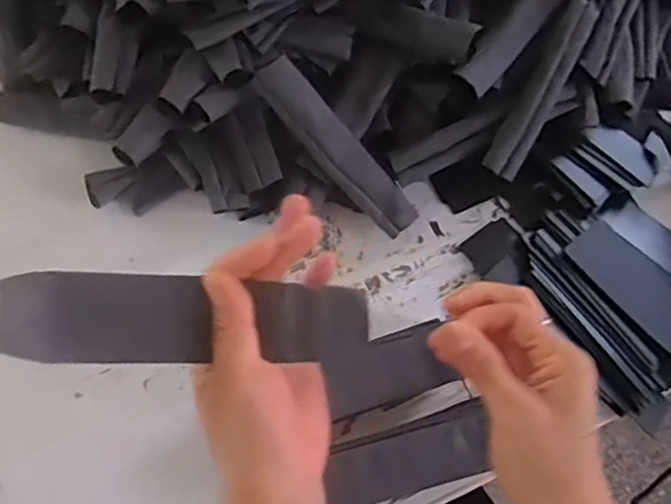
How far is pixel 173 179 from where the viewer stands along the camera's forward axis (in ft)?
2.011

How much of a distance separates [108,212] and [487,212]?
0.363 meters

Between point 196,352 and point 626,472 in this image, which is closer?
point 196,352

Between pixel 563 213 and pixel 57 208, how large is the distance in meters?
0.474

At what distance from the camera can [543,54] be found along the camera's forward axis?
0.585 metres

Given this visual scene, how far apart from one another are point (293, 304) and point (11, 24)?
0.473 m

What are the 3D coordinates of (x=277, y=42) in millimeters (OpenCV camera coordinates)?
(-52, -190, 591)

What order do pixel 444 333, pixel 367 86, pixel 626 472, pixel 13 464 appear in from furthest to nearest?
pixel 626 472
pixel 367 86
pixel 13 464
pixel 444 333

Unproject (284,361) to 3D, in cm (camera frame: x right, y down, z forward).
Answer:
(-2.7, 5.8, 34.6)

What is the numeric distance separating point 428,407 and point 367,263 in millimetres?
142

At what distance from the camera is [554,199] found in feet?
2.166

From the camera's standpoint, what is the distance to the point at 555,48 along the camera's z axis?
584mm

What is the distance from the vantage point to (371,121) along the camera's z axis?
597 mm

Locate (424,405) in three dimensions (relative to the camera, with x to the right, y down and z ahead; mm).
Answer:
(77, 132, 561)

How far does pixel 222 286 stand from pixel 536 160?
0.408 meters

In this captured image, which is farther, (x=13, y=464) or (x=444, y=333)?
(x=13, y=464)

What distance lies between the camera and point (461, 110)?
597 mm

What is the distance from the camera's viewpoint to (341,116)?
0.600 metres

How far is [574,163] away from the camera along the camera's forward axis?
633 millimetres

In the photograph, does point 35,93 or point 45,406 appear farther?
point 35,93

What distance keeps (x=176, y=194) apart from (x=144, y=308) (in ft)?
1.004

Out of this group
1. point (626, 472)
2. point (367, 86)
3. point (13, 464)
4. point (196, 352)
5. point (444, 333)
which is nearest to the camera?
point (196, 352)

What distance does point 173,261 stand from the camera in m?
0.614
